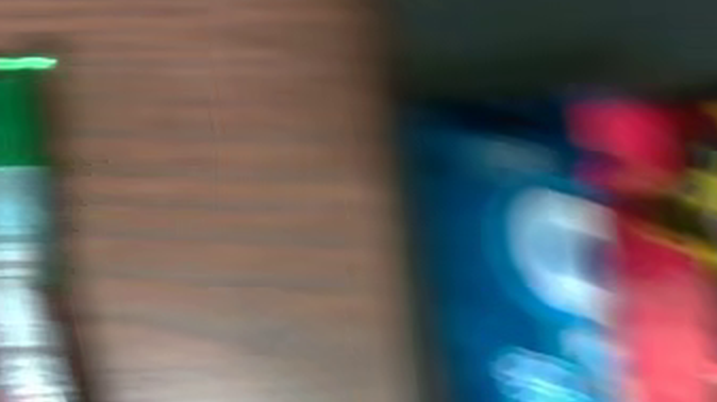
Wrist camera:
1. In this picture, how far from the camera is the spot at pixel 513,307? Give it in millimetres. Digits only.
155
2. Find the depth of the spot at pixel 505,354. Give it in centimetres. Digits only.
15.4
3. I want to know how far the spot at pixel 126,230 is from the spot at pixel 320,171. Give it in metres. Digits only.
0.066
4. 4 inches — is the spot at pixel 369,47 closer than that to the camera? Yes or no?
No.
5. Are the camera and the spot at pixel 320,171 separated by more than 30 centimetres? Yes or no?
No.
